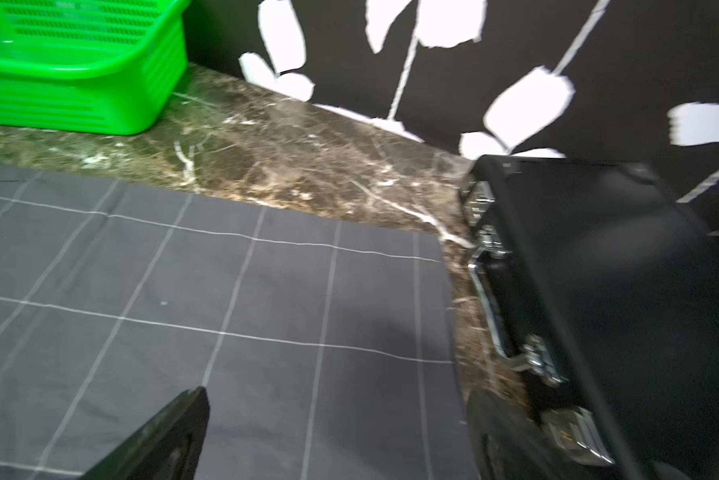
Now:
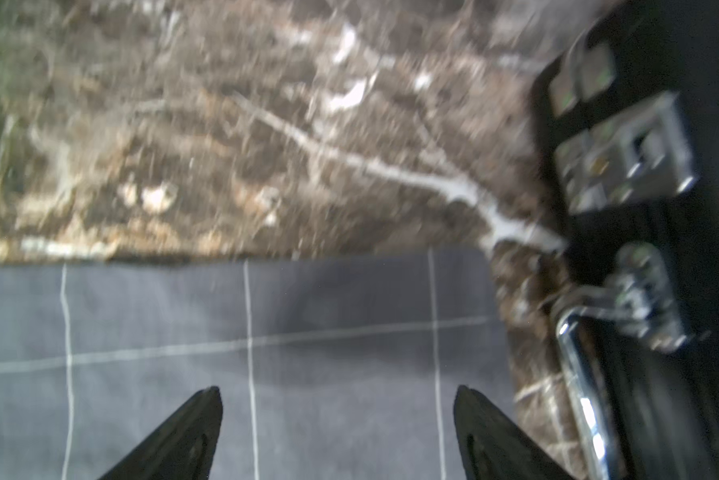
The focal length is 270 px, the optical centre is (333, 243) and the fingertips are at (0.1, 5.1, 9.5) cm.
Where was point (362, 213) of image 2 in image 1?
[388, 218]
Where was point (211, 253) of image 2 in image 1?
[324, 216]
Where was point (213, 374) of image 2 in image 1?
[317, 253]
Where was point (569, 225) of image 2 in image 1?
[476, 240]
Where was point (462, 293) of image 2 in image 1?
[428, 250]
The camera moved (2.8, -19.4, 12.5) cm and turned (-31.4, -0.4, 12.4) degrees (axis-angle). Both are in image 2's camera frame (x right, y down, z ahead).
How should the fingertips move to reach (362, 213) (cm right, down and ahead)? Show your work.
In image 1: (388, 218)
Lens distortion: small
Without the rotation = (388, 218) rotated by (31.4, 0.4, -12.4) degrees = (377, 27)
Parallax in y = 27 - 213 = -186 px
Pixels from centre = 27 - 243 = -216 px
Depth = (focal length · move down - pixels from centre · move ahead) / parallax = (270 · (-19.4) - (-216) · 12.5) / (-186) = (-5238 - (-2700)) / (-186) = -2538 / (-186) = 13.6 cm
Right of the camera = (x - centre x) · depth / focal length = (362 - 333) · 13.6 / 270 = 1.5 cm
Down from the camera = (y - centre y) · depth / focal length = (213 - 243) · 13.6 / 270 = -1.5 cm
From the fingertips = (right, down, depth) - fingertips = (1.5, -1.5, 13.6) - (0.1, 5.1, 9.5) = (1.4, -6.6, 4.1) cm
Would closing now pinch that exact spot? no
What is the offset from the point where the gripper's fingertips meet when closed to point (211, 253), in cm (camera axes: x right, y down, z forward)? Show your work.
In image 1: (324, 216)
Lens distortion: small
Without the rotation = (324, 216) rotated by (31.4, 0.4, -12.4) degrees = (298, 44)
Parallax in y = 44 - 253 = -209 px
Pixels from centre = 44 - 243 = -199 px
Depth = (focal length · move down - pixels from centre · move ahead) / parallax = (270 · (-19.4) - (-199) · 12.5) / (-209) = (-5238 - (-2487.5)) / (-209) = -2750.5 / (-209) = 13.2 cm
Right of the camera = (x - centre x) · depth / focal length = (211 - 333) · 13.2 / 270 = -6.0 cm
Down from the camera = (y - centre y) · depth / focal length = (253 - 243) · 13.2 / 270 = 0.5 cm
From the fingertips = (right, down, depth) - fingertips = (-6.0, 0.5, 13.2) - (0.1, 5.1, 9.5) = (-6.1, -4.6, 3.7) cm
Would closing now pinch that exact spot? no
